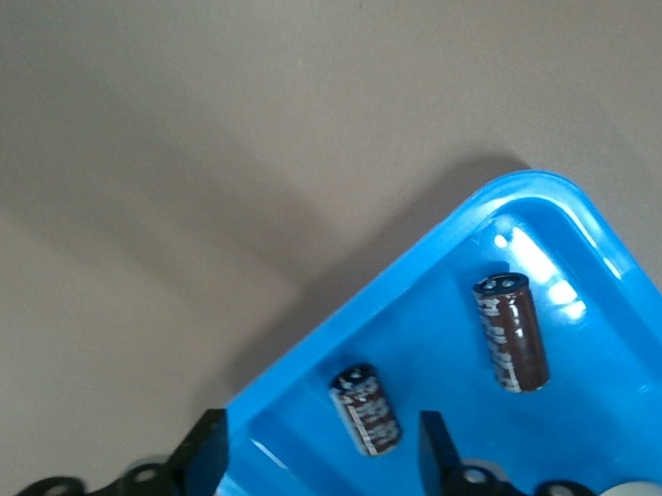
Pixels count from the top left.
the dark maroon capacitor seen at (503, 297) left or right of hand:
right
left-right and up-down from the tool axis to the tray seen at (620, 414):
18.0cm to the right, 3.4cm down
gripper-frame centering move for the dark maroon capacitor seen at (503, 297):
8.9cm to the right, 4.6cm up
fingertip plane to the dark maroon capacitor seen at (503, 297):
6.5cm
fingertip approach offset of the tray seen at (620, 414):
10.7cm
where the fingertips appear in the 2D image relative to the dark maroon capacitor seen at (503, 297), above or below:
below
